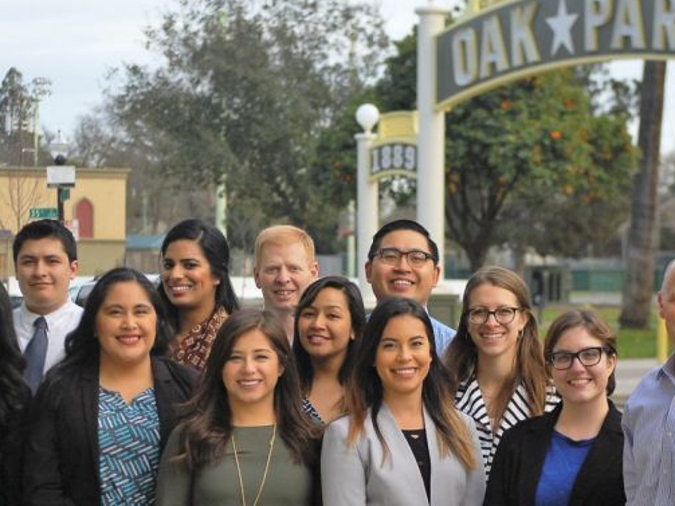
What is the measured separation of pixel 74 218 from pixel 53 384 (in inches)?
184

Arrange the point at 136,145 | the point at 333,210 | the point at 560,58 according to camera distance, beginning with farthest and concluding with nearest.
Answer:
the point at 333,210
the point at 136,145
the point at 560,58

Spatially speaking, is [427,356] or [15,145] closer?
[427,356]

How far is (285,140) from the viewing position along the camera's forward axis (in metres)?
29.5

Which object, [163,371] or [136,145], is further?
[136,145]

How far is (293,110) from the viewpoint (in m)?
29.5

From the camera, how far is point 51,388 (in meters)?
4.70

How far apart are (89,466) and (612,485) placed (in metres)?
1.71

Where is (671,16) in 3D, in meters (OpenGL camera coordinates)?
(4.25, 3.00, -17.79)

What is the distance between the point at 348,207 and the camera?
29352 millimetres

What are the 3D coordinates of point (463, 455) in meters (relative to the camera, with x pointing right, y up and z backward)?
(0.42, -0.67, -4.67)

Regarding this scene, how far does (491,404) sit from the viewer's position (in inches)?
203

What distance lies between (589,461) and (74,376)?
1.74m

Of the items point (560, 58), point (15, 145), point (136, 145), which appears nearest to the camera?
point (15, 145)

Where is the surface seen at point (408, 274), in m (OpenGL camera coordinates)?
(0.29, -0.09, -5.64)

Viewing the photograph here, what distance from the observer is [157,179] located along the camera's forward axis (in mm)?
28310

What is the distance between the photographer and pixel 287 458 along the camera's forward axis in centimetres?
458

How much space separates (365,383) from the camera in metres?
4.74

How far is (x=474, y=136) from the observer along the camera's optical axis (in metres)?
24.5

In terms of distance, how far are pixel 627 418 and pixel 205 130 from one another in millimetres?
24772

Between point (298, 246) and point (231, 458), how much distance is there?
1393 millimetres

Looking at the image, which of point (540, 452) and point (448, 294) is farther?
point (448, 294)

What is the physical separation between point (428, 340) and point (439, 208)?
15762 mm
